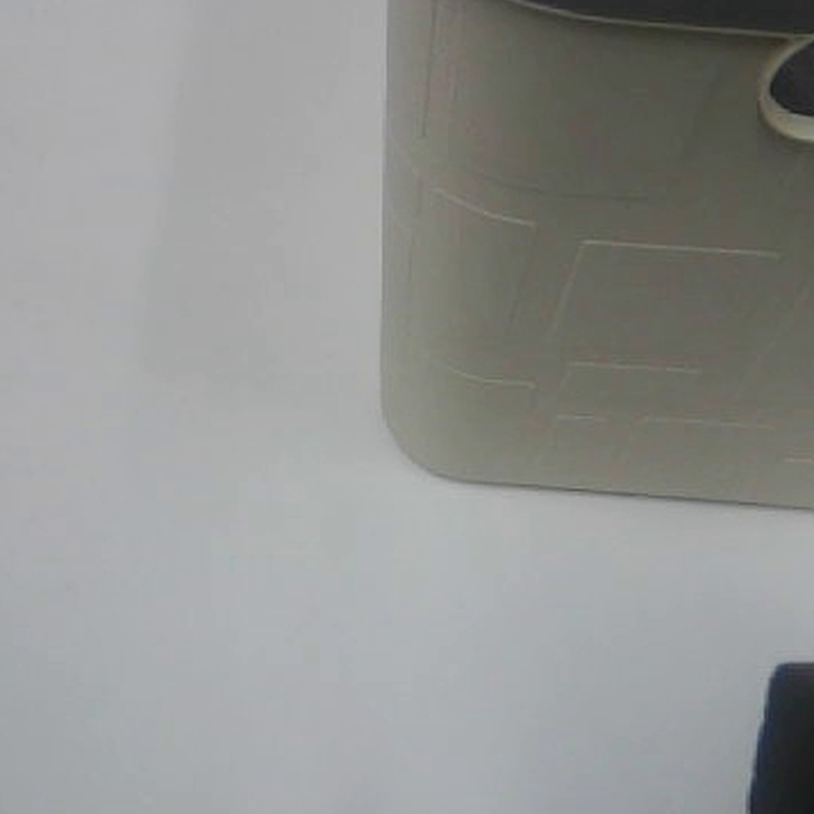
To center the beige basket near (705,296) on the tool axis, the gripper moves 98 millimeters to the right and 10 millimeters up.
